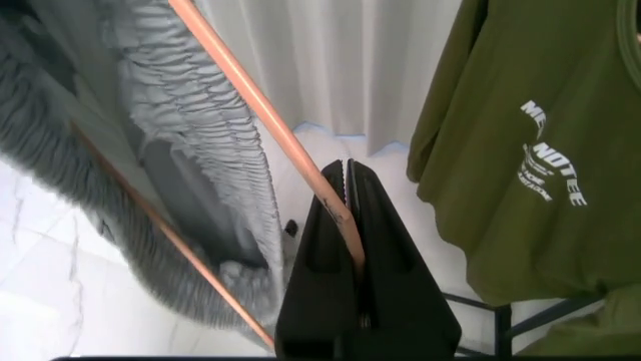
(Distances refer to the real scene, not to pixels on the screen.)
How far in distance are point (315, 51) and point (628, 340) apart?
1088 millimetres

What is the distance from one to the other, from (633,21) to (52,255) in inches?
64.79

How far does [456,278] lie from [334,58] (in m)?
0.838

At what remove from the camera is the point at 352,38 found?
1.056 m

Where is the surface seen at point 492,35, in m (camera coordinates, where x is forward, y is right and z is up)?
(0.362, 0.201, 0.164)

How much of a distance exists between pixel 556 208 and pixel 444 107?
20.2 cm

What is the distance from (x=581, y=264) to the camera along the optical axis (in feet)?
1.186

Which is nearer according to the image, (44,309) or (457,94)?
(457,94)

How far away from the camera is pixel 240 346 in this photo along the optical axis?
3.288 feet

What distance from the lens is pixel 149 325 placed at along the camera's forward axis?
106.3 centimetres

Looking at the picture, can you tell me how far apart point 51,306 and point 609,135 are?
1.528 m

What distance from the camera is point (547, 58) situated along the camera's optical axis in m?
0.314

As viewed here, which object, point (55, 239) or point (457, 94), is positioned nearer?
point (457, 94)

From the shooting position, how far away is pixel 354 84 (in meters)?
1.205

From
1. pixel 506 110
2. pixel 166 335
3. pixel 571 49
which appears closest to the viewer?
pixel 571 49

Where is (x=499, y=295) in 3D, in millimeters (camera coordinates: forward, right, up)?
(517, 298, -185)

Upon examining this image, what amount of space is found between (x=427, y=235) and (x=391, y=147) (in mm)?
405

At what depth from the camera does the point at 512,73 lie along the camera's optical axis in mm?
358

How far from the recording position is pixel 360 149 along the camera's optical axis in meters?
1.383

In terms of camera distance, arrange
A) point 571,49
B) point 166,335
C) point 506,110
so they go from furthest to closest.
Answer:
point 166,335
point 506,110
point 571,49

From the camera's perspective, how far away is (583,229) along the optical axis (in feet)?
1.141

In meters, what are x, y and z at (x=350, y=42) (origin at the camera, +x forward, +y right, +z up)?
(1.067, 0.117, 0.454)

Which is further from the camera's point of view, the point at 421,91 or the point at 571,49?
the point at 421,91
